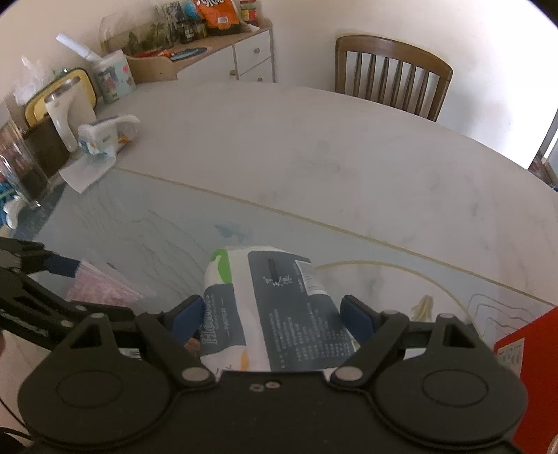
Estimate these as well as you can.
(1) Tell me the distance between the camera and the point at (187,292). [inches]
Solution: 8.7 inches
(2) Tell me the distance between the camera and the point at (304,325). [inches]
Solution: 5.6 inches
(3) Tell me the distance between the camera and the point at (459,194). [inches]
Solution: 10.7 inches
(4) Tell me the distance between the camera and the point at (410,115). [inches]
Solution: 14.9 inches
